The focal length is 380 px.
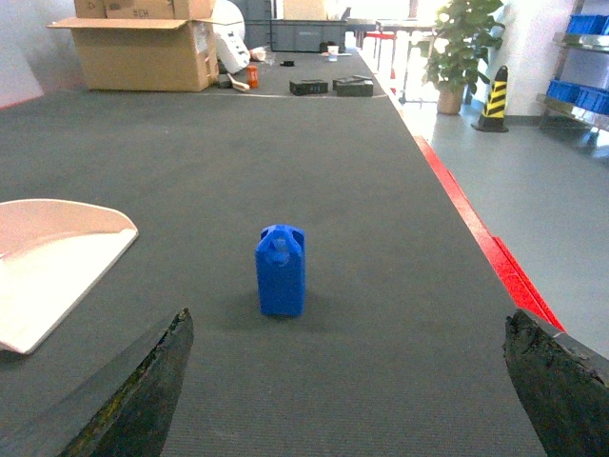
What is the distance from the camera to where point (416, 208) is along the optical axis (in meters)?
0.626

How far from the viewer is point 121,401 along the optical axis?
68 mm

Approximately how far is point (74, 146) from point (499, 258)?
36.60 inches

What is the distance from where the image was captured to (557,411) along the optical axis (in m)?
0.079

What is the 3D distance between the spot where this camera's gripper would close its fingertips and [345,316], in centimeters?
30.3

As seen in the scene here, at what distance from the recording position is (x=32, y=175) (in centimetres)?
73.8

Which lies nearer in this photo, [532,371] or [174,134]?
[532,371]

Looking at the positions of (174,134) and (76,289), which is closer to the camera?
(76,289)

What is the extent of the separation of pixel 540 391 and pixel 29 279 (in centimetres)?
52.7

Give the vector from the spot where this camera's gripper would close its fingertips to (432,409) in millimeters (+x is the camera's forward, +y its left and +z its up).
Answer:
(204, -92, -121)

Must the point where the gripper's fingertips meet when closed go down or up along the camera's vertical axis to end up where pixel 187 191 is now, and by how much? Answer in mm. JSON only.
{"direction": "up", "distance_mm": 99}

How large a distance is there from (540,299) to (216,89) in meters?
1.401

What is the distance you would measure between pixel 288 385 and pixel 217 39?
1826 millimetres

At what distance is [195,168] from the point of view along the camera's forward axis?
774 mm

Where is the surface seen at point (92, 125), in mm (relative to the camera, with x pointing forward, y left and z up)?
(1056, 606, 306)

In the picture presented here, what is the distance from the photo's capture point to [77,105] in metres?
1.269

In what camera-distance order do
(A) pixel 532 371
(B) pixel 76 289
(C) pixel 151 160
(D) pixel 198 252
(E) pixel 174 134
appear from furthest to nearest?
(E) pixel 174 134
(C) pixel 151 160
(D) pixel 198 252
(B) pixel 76 289
(A) pixel 532 371

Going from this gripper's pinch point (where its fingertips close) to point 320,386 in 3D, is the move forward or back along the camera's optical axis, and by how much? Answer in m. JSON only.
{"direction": "forward", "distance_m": 0.223}

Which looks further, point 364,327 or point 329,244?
point 329,244

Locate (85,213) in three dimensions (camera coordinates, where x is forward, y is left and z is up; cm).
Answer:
(52.1, 31.0, 2.8)

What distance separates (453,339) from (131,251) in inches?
16.15

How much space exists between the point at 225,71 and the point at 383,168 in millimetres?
1395

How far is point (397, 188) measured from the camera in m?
0.694

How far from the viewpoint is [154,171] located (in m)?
0.760

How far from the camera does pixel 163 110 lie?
1.191m

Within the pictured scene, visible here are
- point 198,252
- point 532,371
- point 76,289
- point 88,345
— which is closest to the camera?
point 532,371

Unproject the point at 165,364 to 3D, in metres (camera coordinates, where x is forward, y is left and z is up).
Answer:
(0.082, 0.031, -0.028)
